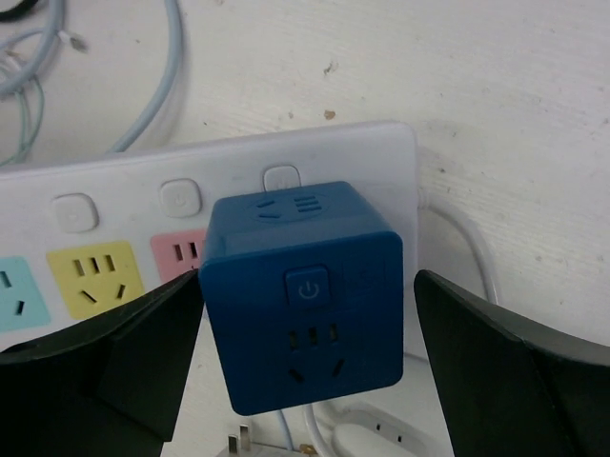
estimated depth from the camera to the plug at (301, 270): 105 millimeters
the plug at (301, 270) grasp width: 57 millimeters
